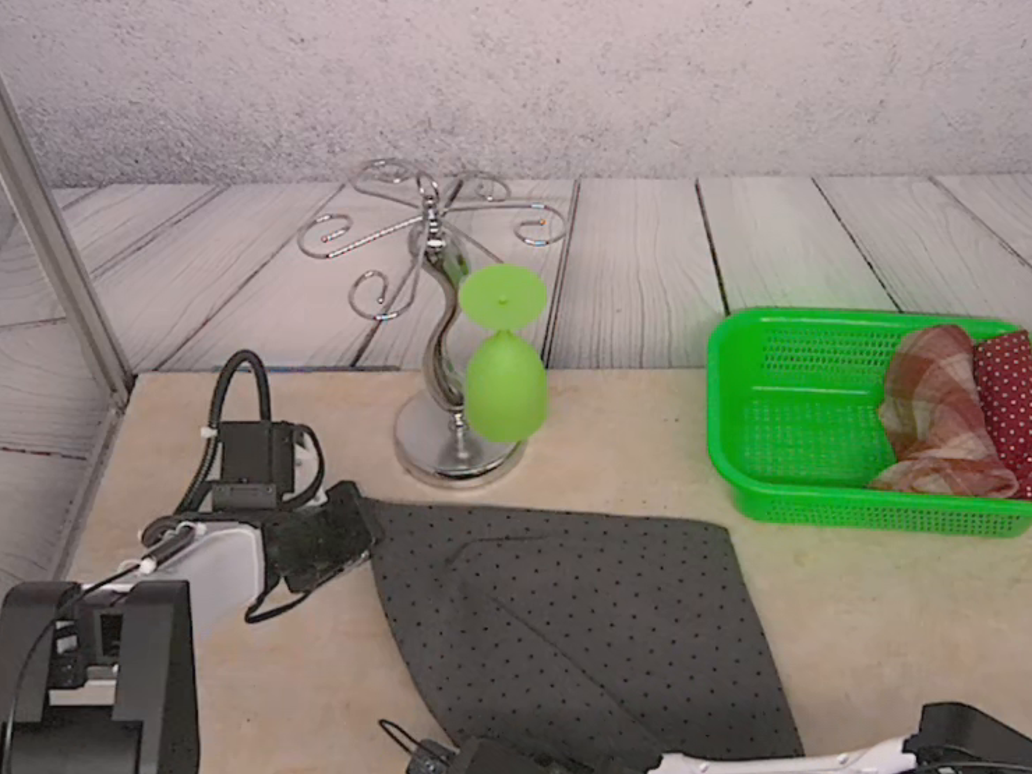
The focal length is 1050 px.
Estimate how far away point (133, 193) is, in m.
1.087
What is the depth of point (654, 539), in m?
1.061
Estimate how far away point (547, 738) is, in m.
0.898
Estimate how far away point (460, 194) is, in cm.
109.5
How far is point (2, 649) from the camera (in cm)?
53.8
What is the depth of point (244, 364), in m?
0.864
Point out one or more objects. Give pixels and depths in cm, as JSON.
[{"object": "green plastic basket", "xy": [797, 434], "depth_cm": 117.9}, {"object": "red dotted rolled skirt", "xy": [1014, 410], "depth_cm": 107.1}, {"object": "silver wire glass rack", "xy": [438, 445], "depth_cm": 116.7}, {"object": "green plastic wine glass", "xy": [509, 388], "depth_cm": 101.2}, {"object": "brown plaid rolled skirt", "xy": [933, 412], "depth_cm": 106.2}]
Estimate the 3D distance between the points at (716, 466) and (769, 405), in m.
0.199
